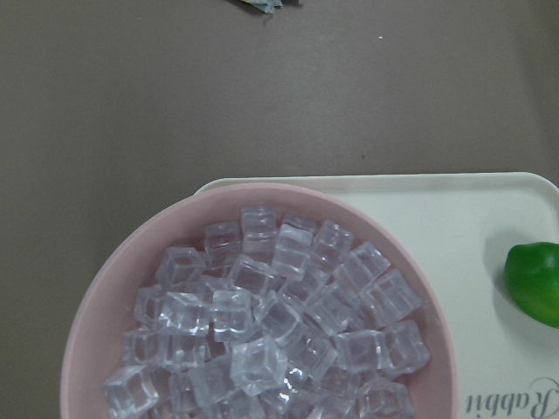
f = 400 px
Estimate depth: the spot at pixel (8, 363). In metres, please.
0.295
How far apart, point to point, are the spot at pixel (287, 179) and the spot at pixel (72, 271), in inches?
7.3
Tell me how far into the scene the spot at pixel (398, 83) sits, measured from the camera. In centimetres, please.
36.7
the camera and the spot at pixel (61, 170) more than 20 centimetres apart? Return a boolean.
true
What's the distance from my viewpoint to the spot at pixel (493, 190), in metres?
0.340
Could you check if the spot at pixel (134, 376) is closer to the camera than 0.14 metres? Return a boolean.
false
